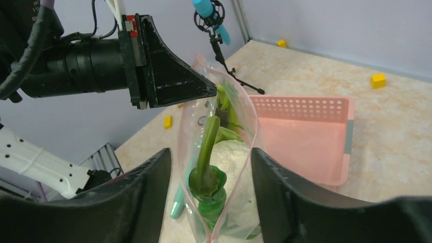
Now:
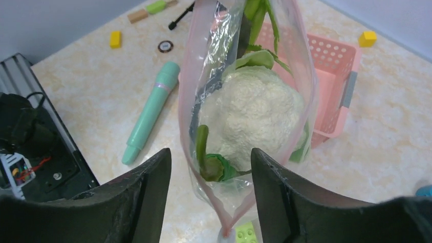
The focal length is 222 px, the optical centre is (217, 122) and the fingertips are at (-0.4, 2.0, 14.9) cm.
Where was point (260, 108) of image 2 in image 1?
[224, 166]
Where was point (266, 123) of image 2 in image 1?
[229, 176]
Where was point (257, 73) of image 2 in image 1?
[228, 144]
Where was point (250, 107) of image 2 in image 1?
[217, 165]
